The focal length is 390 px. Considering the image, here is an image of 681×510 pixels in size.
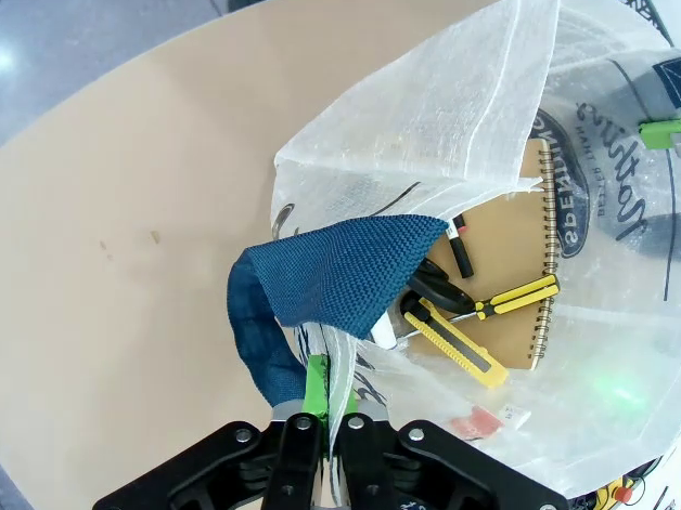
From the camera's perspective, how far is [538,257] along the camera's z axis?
30.8 centimetres

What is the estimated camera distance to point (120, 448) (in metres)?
0.341

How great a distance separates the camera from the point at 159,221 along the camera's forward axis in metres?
0.364

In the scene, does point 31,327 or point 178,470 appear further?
point 31,327

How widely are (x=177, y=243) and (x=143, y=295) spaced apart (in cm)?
6.3

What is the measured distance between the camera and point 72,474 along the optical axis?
1.045ft

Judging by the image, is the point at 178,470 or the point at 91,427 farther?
the point at 91,427

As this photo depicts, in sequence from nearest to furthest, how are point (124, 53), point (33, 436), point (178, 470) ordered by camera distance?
point (178, 470) < point (33, 436) < point (124, 53)

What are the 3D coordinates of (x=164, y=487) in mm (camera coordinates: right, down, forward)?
(-40, 53, 72)

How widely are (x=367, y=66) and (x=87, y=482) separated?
0.569 m

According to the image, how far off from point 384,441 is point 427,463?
1.4cm

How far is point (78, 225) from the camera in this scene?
0.342 meters

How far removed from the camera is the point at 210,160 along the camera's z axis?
0.375 metres

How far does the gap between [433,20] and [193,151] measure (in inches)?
12.83

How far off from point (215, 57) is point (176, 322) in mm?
283

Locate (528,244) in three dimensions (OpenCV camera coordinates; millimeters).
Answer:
(162, -10, 312)

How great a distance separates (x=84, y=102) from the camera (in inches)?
13.57

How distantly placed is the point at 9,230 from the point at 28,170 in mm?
69

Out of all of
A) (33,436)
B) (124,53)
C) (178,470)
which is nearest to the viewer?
(178,470)

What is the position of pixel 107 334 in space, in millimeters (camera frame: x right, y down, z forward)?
(-237, 80, 348)

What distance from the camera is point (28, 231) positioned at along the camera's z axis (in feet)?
1.067

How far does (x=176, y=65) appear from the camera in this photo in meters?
0.364
